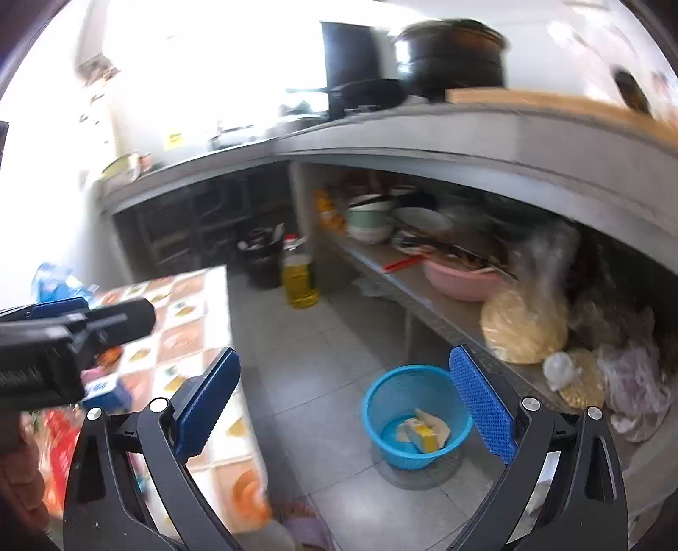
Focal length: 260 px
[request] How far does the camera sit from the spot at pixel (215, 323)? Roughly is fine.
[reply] 0.40 meters
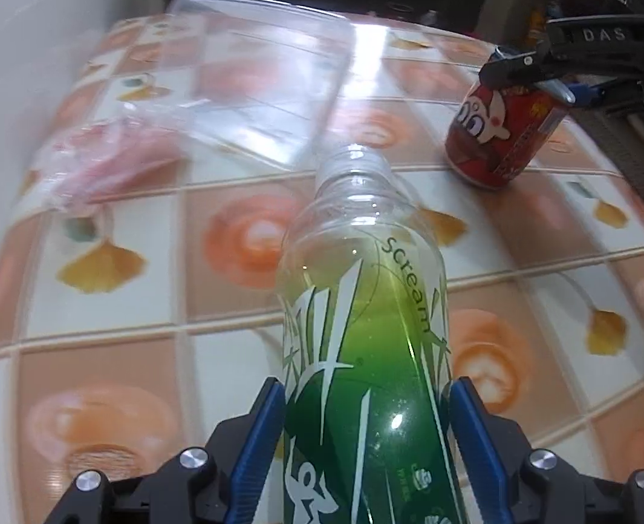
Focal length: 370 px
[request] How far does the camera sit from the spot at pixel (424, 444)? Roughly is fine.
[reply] 0.09 meters
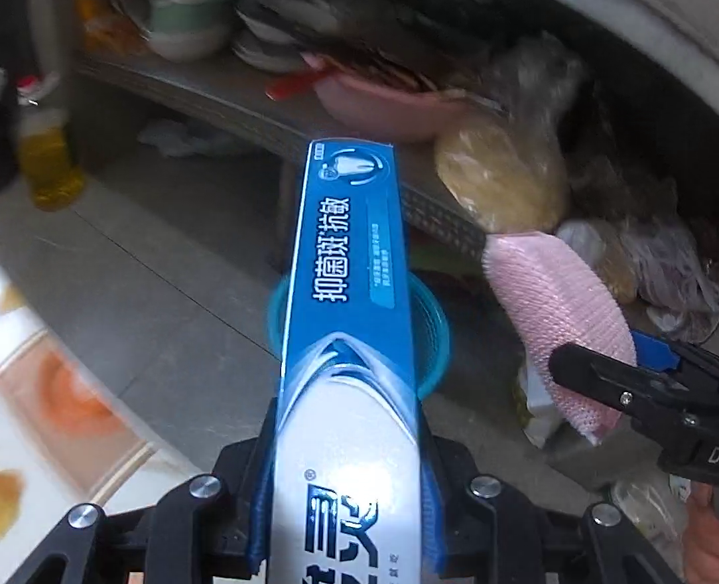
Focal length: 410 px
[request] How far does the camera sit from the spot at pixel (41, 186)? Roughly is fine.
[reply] 0.74 meters
